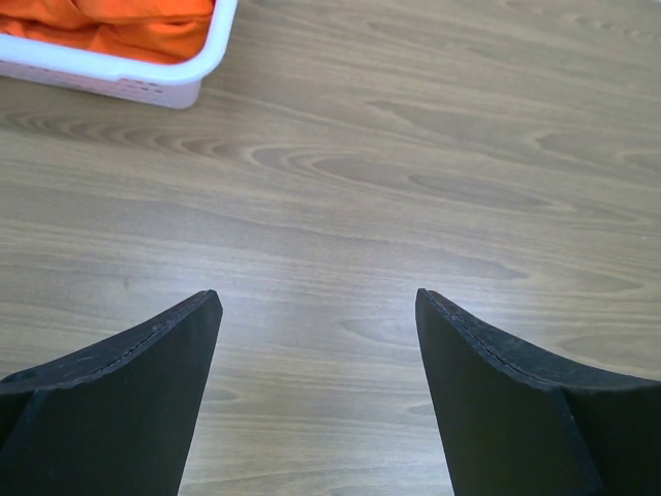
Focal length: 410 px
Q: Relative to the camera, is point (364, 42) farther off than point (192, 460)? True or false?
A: true
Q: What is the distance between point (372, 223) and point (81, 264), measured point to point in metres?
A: 0.248
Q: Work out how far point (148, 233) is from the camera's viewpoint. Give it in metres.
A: 0.338
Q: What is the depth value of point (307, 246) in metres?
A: 0.360
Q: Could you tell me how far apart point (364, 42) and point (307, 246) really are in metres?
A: 0.227
